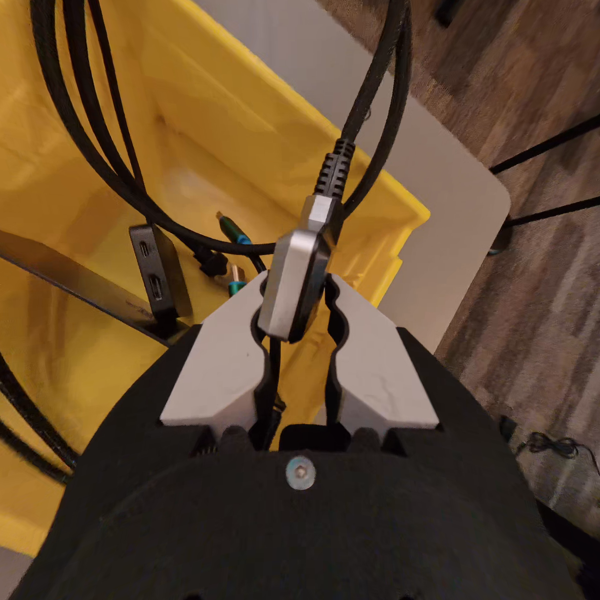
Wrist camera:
In camera coordinates, the spot at pixel (x=565, y=22) has a depth of 1.269 m.
In this image, the depth of the spot at pixel (x=221, y=369) is roughly 0.076 m.
Going straight from the spot at pixel (x=281, y=213) to the spot at pixel (x=593, y=219) covers 1.961 m.
In this image, the depth of the spot at pixel (x=434, y=12) is roughly 1.080 m.
As for the spot at pixel (x=281, y=213) and the spot at pixel (x=316, y=127), the farther away is the spot at pixel (x=281, y=213).
The photo places the spot at pixel (x=107, y=13) at a depth of 0.130 m.
The camera sees the spot at pixel (x=593, y=219) at a depth of 1.338 m.
Measured in 3D, the distance from the spot at pixel (x=434, y=12) to the spot at pixel (x=565, y=22) is 0.800 m.
